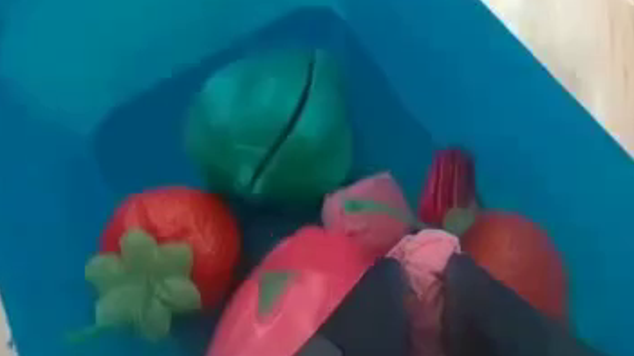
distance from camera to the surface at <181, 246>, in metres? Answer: 0.159 metres.
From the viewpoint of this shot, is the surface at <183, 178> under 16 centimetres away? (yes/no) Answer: No.
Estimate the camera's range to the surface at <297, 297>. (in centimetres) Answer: 13.5 centimetres.
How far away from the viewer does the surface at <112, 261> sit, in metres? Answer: 0.160 metres.
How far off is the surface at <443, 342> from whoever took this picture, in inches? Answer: 3.8 inches.
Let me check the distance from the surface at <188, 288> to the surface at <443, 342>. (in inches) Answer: 3.2 inches.
